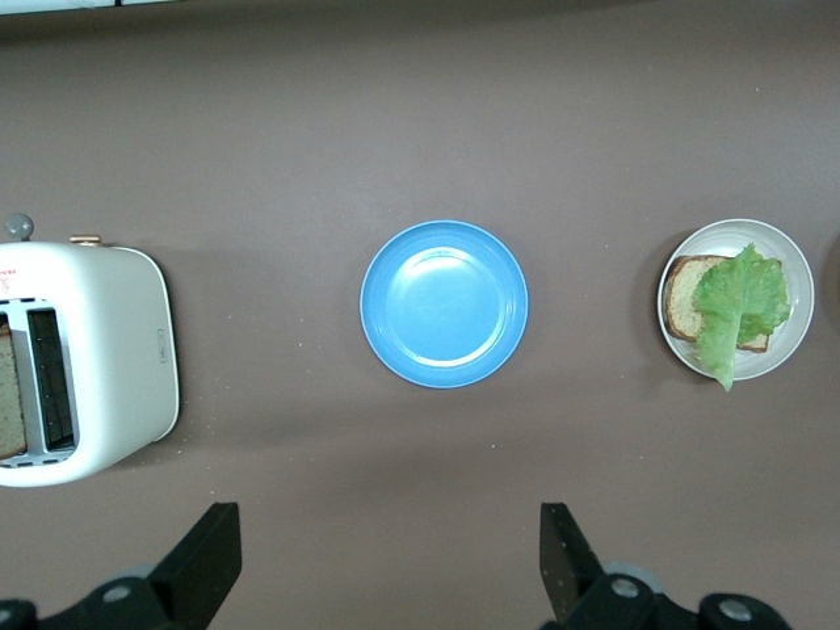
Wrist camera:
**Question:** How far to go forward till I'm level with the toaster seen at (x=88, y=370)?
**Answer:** Around 29 cm to go.

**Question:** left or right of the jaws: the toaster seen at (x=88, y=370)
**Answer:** Left, as far as I can tell.

